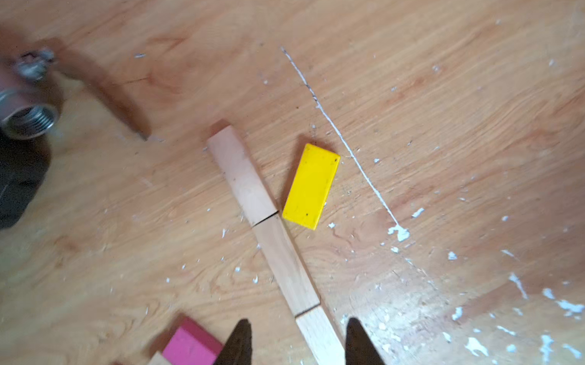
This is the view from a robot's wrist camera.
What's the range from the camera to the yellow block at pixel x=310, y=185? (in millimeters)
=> 203 millimeters
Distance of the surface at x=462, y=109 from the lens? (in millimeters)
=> 204 millimeters
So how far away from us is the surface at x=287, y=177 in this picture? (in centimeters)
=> 21.8 centimeters
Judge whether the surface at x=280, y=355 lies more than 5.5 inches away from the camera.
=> Yes
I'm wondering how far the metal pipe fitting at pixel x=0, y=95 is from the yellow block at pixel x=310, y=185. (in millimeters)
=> 235 millimeters
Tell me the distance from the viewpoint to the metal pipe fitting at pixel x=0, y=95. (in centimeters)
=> 19.1 centimeters
